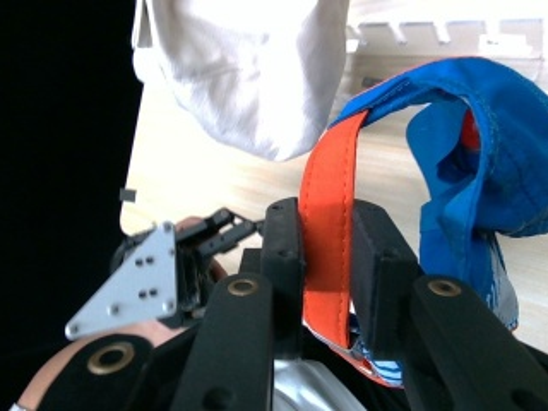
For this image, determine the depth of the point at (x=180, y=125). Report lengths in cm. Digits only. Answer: 57.6
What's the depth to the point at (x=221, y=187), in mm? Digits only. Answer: 517
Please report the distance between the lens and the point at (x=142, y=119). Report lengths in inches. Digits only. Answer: 25.0
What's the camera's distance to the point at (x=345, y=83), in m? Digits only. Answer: 0.400
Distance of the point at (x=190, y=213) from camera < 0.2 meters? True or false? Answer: false
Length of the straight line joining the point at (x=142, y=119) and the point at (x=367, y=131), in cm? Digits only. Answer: 40.9
